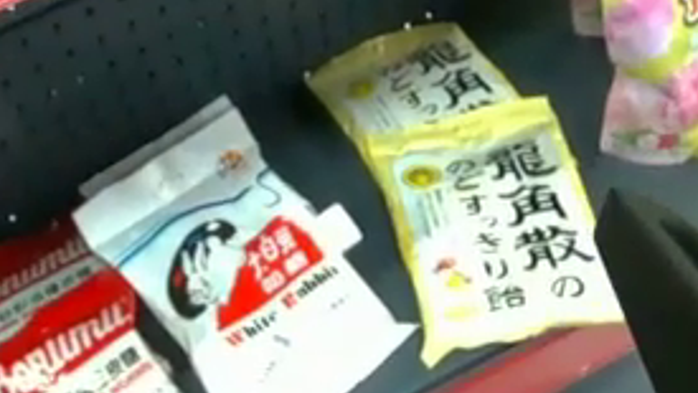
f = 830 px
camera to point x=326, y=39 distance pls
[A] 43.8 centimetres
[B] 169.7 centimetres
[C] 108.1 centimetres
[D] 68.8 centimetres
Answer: D
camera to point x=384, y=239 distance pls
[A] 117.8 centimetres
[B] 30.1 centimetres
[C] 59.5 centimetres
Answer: C
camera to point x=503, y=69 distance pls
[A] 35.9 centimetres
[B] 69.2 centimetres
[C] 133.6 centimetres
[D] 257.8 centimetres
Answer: B
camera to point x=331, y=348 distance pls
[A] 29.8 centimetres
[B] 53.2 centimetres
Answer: B
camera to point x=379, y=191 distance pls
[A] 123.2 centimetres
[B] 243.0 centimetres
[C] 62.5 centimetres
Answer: C
